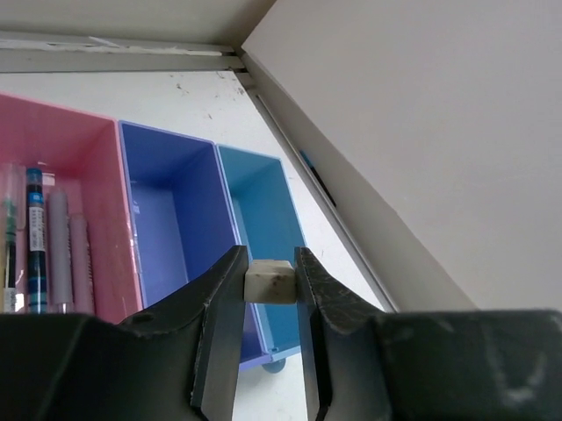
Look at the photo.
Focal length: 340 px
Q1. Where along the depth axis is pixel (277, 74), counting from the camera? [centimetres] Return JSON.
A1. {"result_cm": 47.9}

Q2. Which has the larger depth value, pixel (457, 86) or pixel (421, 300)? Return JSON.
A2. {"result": "pixel (421, 300)"}

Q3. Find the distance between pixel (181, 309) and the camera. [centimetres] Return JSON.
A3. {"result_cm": 8.0}

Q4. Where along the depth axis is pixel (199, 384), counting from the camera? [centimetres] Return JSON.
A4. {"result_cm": 6.7}

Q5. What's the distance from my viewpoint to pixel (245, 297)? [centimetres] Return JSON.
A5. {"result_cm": 12.8}

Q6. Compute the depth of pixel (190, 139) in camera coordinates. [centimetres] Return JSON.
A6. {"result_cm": 25.2}

